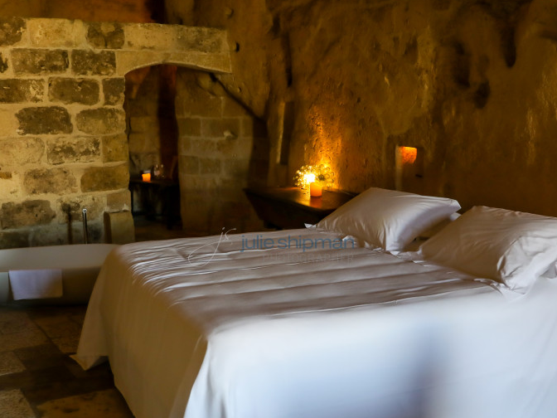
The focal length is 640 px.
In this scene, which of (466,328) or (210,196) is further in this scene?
(210,196)

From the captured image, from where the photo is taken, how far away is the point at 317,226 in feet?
11.7

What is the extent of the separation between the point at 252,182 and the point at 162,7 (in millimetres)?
2241

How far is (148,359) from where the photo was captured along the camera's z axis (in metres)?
2.29

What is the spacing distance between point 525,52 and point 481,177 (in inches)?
26.0

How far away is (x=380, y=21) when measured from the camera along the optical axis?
13.6 ft

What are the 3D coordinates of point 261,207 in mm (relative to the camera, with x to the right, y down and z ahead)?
(-133, -7, 5040)

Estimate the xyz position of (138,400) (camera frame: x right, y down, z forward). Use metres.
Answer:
(-0.55, 0.75, 2.46)

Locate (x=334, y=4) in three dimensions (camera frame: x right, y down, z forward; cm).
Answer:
(39, -142, 459)

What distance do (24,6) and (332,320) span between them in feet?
18.1

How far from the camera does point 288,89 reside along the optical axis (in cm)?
526

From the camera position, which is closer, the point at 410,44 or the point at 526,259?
the point at 526,259

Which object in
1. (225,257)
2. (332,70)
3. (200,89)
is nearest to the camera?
(225,257)

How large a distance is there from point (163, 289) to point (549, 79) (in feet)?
6.57

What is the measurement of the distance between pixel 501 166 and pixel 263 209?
7.02ft

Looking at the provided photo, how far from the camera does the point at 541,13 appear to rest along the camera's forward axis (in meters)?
3.05

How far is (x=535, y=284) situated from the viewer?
2352mm

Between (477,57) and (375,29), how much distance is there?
3.02ft

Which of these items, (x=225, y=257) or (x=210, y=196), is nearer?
(x=225, y=257)

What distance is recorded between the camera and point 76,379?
297 cm

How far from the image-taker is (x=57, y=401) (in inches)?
108

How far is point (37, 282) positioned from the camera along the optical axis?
154 inches

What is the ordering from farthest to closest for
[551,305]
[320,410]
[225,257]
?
[225,257]
[551,305]
[320,410]
